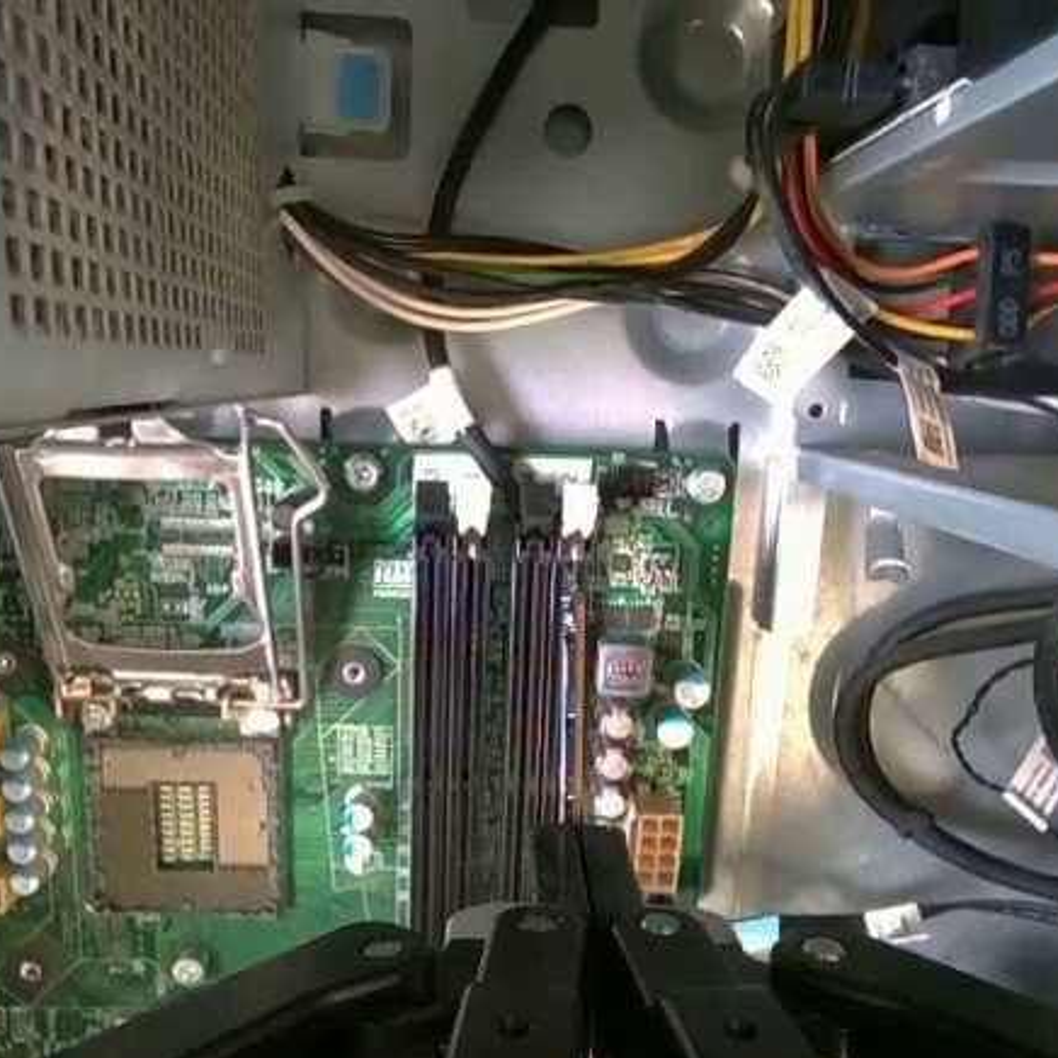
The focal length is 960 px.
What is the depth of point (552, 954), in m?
0.11
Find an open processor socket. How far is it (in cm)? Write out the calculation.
Position in the image: (173, 838)
Edge pixels: (95, 826), (277, 826)
Size in the image = 277 - 95 = 182 px
Actual size ≈ 4.0 cm
Distance from the camera = focal length × actual size / size in the image = 960 × 4.0 / 182 = 21.1 cm
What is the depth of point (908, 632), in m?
0.22
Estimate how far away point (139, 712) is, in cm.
20.7
